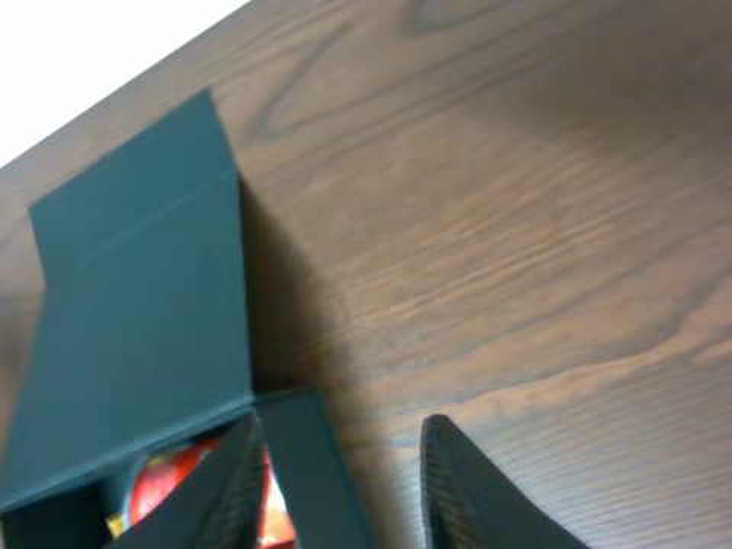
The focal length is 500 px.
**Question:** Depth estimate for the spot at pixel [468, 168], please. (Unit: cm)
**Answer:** 31.0 centimeters.

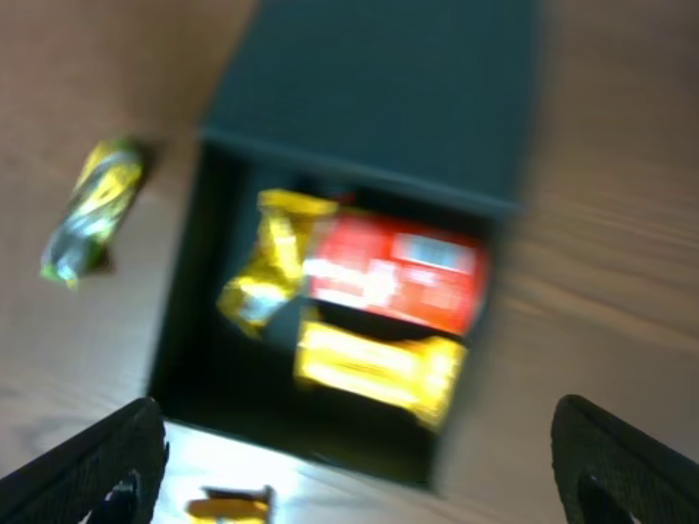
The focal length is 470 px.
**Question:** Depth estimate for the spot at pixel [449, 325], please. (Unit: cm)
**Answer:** 29.9 centimeters.

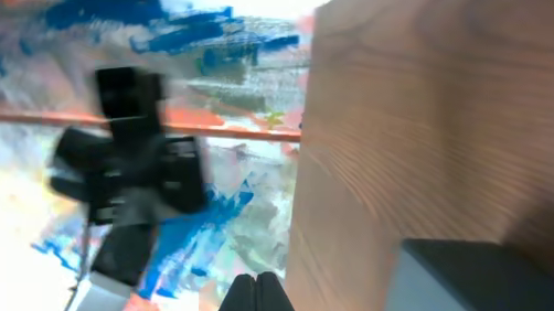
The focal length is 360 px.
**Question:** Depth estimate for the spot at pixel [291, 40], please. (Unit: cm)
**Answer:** 114.4 centimeters.

